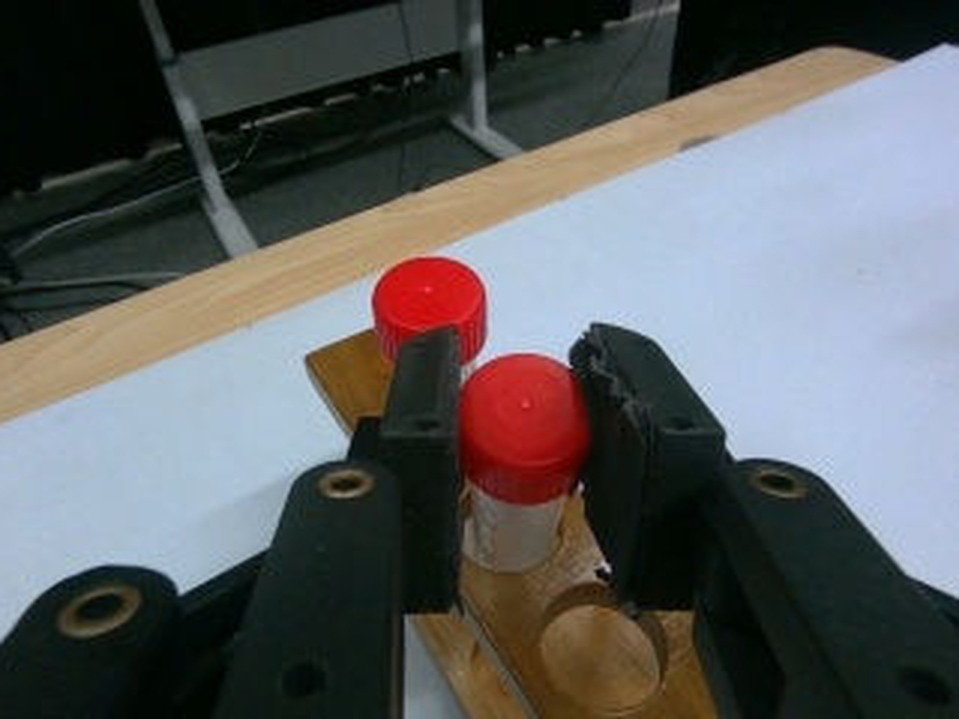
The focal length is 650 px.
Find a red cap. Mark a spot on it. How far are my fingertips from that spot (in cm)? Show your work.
Where the fingertips would meet: pixel (516, 403), depth ≈ 11.4 cm
Red cap: pixel (525, 423), depth ≈ 8.8 cm
Forward = object depth - fingertip depth = 8.8 - 11.4 = -2.6 cm
Right of the fingertips ≈ -0.1 cm
Down from the fingertips ≈ 0.1 cm
Distance = sqrt(forward^2 + right^2 + down^2) = sqrt((-2.6)^2 + (-0.1)^2 + 0.1^2) = 2.6 cm
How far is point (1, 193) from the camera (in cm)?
178.2
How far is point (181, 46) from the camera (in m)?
1.594
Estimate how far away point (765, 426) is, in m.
0.258
